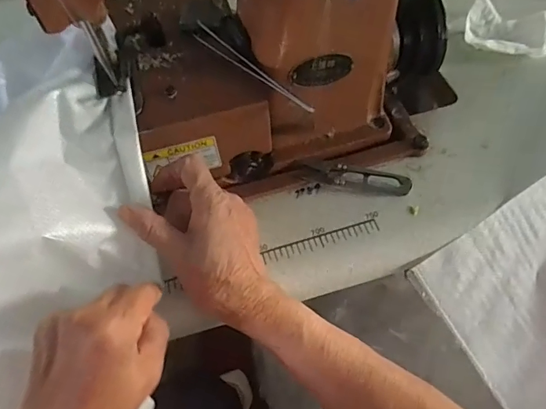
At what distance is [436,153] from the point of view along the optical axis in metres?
0.420

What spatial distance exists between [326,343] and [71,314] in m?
0.165

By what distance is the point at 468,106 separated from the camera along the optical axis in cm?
44.6

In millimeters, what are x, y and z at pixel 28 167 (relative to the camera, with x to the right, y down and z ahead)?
(-165, -25, 304)

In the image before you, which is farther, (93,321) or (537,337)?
(537,337)

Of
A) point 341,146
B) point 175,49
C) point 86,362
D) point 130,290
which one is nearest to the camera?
point 86,362

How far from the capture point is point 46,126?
32.1 cm

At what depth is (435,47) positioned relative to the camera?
0.412 metres

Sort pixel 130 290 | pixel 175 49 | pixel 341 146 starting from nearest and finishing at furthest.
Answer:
pixel 130 290
pixel 175 49
pixel 341 146

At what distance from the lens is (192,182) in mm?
330

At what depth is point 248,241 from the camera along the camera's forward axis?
1.125 feet

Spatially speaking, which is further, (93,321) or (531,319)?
(531,319)

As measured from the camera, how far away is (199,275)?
31.5cm

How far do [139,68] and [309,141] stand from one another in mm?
163

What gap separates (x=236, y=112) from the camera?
35.4cm

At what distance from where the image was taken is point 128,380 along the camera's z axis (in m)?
0.270

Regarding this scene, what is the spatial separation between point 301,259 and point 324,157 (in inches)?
4.03

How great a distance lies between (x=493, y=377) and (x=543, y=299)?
0.276ft

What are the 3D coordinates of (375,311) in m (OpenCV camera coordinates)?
(0.190, 0.200, 0.837)

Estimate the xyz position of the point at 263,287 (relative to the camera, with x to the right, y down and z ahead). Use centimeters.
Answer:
(-0.7, 6.0, 32.6)

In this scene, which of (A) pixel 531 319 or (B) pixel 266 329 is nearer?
(B) pixel 266 329

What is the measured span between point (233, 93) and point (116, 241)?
154mm

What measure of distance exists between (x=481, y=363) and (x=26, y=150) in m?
0.410
